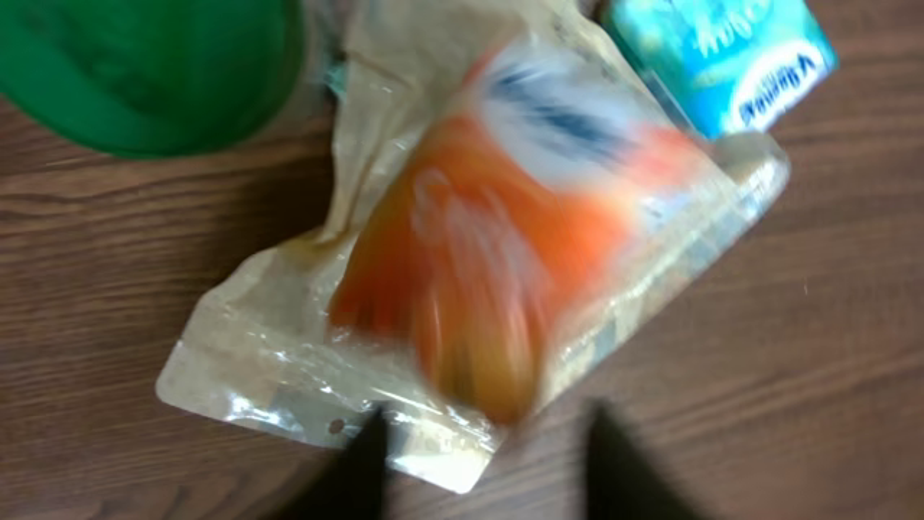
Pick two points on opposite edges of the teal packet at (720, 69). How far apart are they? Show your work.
Physical size ≈ 7.1 cm
Edge pixels: (635, 69), (832, 69)
Size in the image = 832 - 635 = 197 px
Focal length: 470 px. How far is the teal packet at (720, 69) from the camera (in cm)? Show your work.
Depth = focal length * physical size / size in the image = 470 * 7.1 / 197 = 16.9 cm
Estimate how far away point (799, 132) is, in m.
0.21
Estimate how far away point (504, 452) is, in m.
0.25
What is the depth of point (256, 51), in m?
0.10
